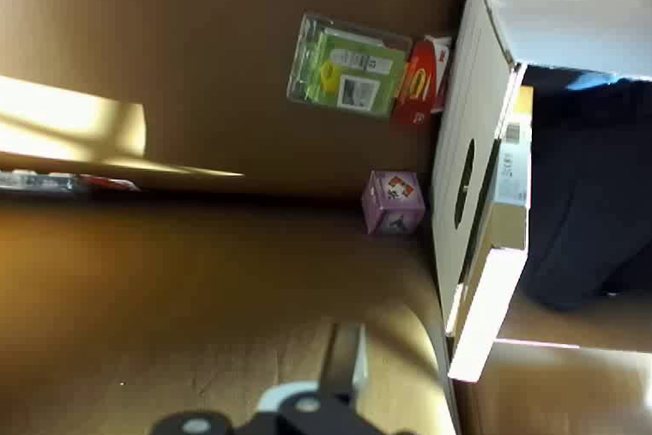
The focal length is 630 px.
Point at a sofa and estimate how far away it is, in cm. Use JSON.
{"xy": [168, 317], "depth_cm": 66.8}
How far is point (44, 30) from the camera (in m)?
0.629
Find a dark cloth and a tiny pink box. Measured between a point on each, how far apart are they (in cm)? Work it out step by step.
Dark cloth: at (613, 187), depth ≈ 63.1 cm
Tiny pink box: at (394, 200), depth ≈ 80.3 cm
Difference across the image ≈ 22.7 cm
Depth difference = 80.3 − 63.1 = 17.2 cm
Distance = √(difference across the image² + depth difference²) = √(22.7² + 17.2²) = 28.5 cm
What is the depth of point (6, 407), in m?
0.567
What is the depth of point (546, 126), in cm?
62.0
